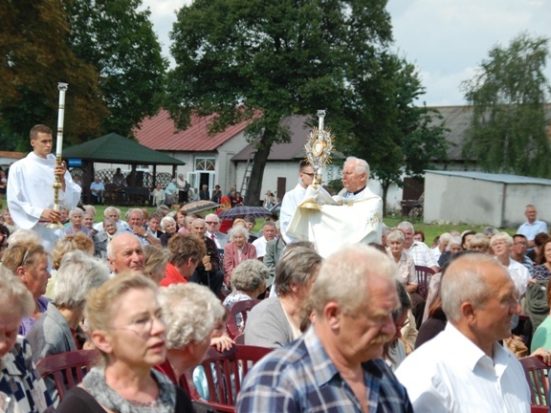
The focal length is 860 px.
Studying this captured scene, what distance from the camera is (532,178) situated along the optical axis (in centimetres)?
4005

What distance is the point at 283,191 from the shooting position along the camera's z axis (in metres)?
58.2

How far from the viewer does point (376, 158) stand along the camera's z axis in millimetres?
41448

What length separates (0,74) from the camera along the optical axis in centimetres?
3025

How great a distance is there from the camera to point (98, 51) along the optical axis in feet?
151

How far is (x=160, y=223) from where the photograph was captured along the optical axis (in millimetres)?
13498

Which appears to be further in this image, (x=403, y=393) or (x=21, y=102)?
(x=21, y=102)

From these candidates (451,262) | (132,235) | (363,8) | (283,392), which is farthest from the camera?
(363,8)

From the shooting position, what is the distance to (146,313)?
319cm

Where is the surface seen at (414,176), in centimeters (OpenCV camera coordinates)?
(765, -166, 4692)

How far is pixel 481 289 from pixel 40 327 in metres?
2.42

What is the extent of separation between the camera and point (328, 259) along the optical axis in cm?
288

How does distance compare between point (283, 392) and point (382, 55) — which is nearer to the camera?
point (283, 392)

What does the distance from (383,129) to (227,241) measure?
2936cm

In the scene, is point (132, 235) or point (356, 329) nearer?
point (356, 329)

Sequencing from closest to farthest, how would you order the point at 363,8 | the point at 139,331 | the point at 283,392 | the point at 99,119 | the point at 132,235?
the point at 283,392 → the point at 139,331 → the point at 132,235 → the point at 99,119 → the point at 363,8

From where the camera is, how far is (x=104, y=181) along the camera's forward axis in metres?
44.5

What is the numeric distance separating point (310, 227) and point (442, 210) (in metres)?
31.6

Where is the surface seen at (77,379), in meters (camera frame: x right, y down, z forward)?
(-0.95, 0.83, 4.11)

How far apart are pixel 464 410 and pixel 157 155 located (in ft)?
123

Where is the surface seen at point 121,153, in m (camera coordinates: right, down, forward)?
(-6.80, -2.34, 37.73)

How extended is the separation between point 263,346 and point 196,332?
3.71 ft

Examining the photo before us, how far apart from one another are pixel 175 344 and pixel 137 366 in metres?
0.62
